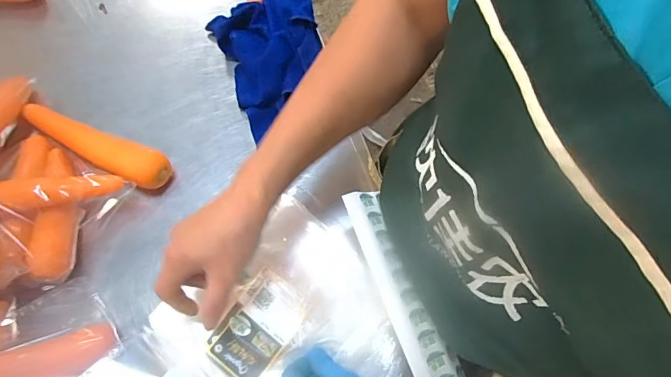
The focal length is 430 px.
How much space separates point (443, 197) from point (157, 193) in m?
0.35

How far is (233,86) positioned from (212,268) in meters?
0.29

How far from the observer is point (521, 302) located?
0.976 ft

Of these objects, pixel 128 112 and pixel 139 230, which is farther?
pixel 128 112

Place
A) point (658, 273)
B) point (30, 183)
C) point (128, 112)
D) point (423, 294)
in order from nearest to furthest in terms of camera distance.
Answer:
point (658, 273)
point (423, 294)
point (30, 183)
point (128, 112)

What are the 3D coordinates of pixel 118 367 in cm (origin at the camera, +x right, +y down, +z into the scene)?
(-20.4, 16.9, 40.2)

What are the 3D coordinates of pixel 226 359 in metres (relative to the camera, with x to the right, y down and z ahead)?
(-0.109, 0.172, 0.428)

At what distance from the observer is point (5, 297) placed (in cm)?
42.9

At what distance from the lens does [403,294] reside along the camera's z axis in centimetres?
41.4

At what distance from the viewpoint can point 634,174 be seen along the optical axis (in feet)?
0.60

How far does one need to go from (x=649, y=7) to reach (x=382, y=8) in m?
0.21

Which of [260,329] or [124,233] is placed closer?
[260,329]

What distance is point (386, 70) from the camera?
0.36m

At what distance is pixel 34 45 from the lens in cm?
58.6

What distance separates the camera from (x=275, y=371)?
42.3 cm

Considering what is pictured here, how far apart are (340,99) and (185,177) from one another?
25.5 cm

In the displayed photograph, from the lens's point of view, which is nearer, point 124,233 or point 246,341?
point 246,341

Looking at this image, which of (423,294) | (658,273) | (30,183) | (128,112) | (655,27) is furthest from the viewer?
(128,112)

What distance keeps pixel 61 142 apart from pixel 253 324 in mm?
316

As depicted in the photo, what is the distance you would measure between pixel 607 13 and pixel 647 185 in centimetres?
7.2

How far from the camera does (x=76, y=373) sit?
39.4 cm

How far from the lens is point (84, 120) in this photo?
550mm

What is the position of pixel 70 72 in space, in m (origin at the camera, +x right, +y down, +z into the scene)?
(-0.339, -0.147, 0.571)
